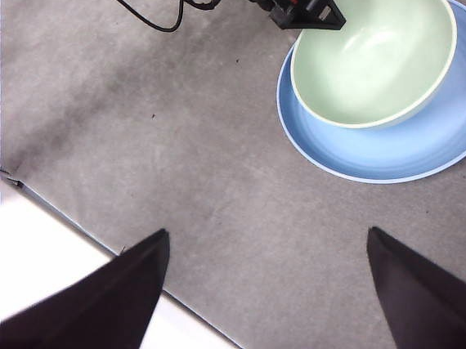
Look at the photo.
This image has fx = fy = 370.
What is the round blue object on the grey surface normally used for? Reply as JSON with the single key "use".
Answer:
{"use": "serving food"}
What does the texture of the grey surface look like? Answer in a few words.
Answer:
Mottled with small dark specks
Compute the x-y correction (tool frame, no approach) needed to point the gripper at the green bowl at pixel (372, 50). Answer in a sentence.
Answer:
The alignment correction needed for the green bowl at pixel (372, 50) in the gripper's frame is 102 millimetres to the right and 34 millimetres up.
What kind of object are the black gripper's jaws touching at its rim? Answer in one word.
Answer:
Bowl
